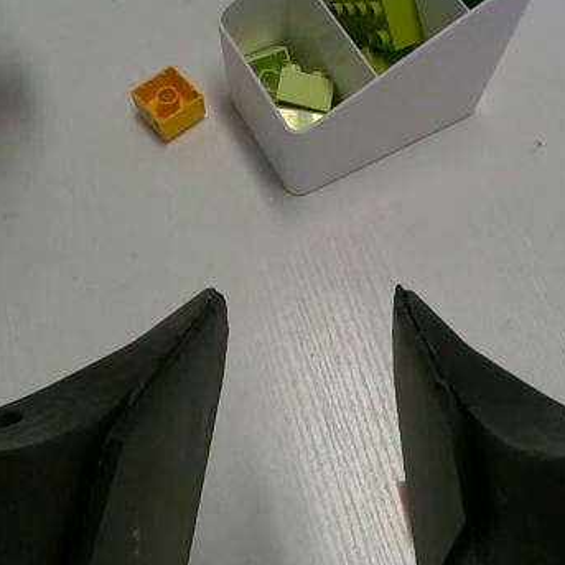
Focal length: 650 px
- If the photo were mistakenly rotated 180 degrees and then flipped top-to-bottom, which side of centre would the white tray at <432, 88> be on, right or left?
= left
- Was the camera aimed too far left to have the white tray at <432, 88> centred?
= yes
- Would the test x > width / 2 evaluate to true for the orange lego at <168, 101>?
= no
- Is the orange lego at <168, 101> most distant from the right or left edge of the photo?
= right
